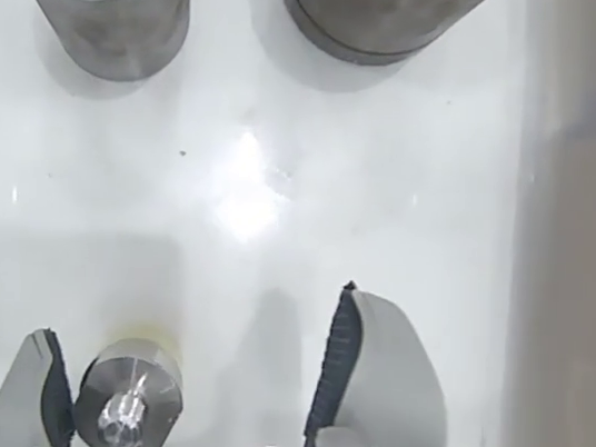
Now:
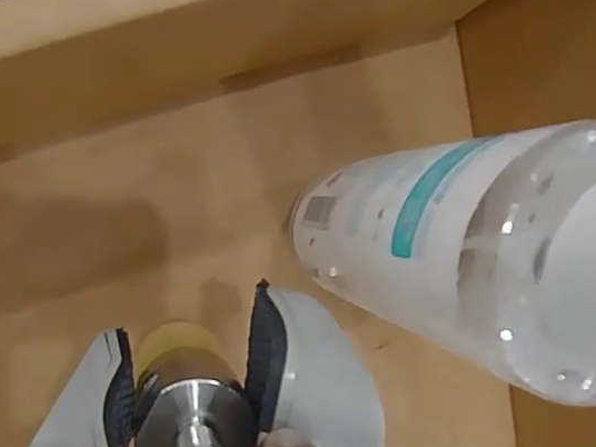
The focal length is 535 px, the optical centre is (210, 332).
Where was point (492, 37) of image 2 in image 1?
out of view
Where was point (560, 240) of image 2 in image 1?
out of view
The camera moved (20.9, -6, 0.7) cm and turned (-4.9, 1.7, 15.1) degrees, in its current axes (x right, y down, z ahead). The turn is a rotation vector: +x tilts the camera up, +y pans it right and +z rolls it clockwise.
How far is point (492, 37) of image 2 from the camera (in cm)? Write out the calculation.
In image 1: out of view, so can't triangulate
Depth by eye ≈ 13.7 cm
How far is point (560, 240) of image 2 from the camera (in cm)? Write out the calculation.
In image 1: out of view, so can't triangulate
Depth by eye ≈ 6.1 cm
